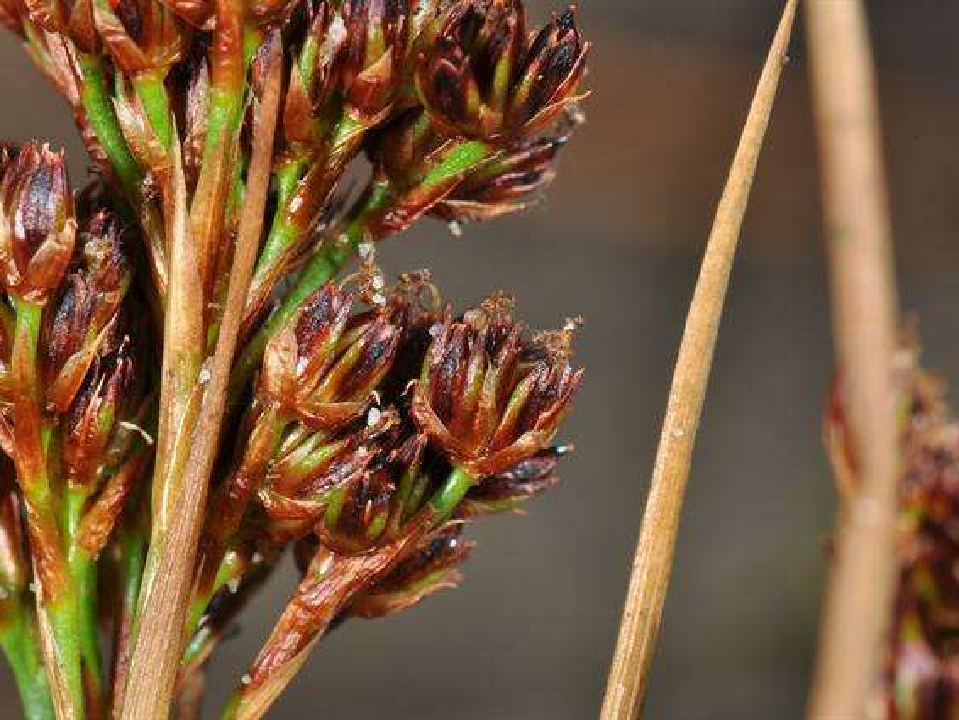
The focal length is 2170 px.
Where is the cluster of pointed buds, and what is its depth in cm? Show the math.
Pixel: (404, 451)
Endpoints: (244, 695), (509, 302)
Apparent size = √((509 - 244)² + (695 - 302)²) = 474 px
True size ≈ 1.0 cm
Depth = focal length × true size / apparent size = 2170 × 1.0 / 474 = 4.6 cm
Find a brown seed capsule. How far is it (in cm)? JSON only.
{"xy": [83, 310], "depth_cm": 4.5}
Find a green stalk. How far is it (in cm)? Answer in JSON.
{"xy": [351, 243], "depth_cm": 4.9}
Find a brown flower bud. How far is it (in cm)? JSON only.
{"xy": [493, 390], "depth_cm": 4.7}
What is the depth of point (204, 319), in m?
0.04
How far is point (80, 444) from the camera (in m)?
0.05
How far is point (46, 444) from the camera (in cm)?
4.7
